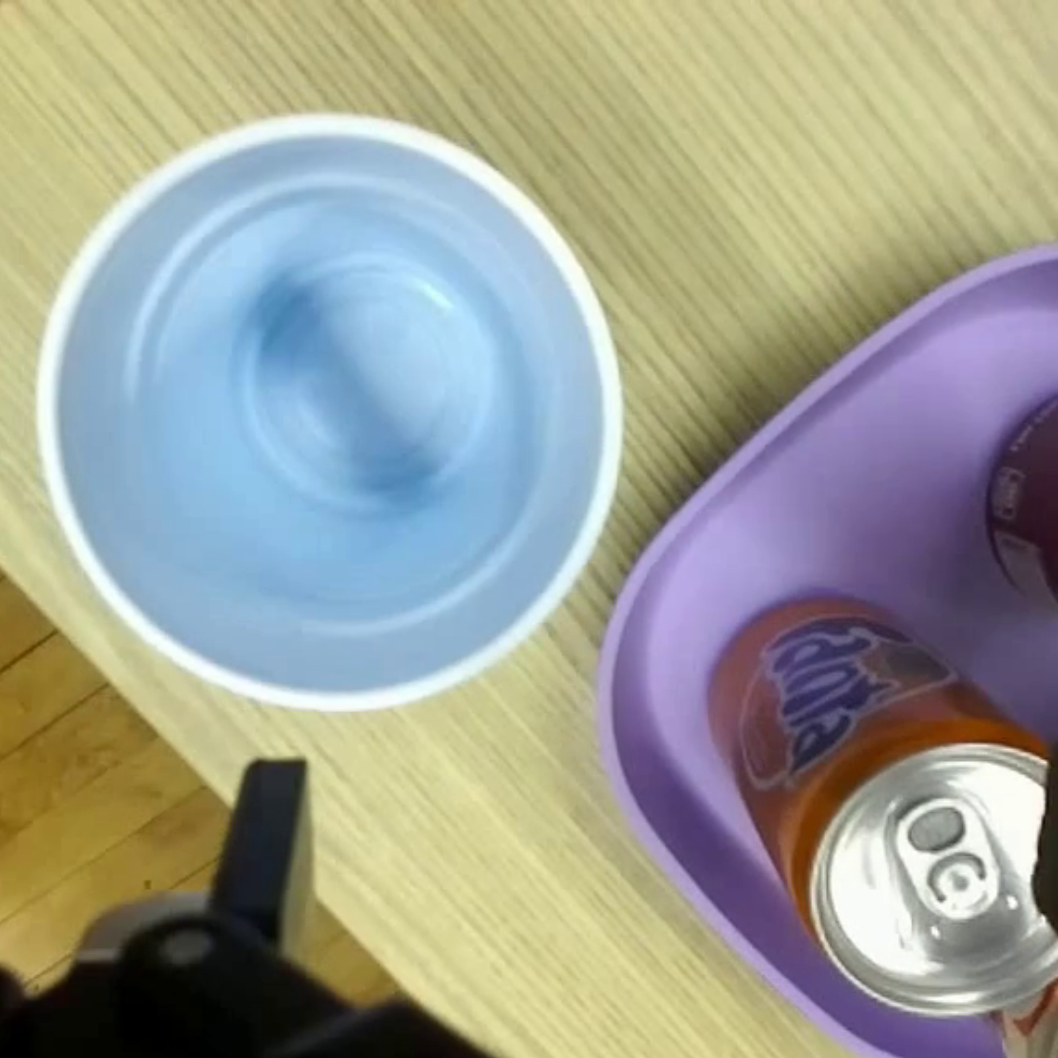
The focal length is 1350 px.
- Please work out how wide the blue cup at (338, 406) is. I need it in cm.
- Around 9.2 centimetres across.
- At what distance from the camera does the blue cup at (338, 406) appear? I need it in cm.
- Roughly 32.8 centimetres from the viewpoint.
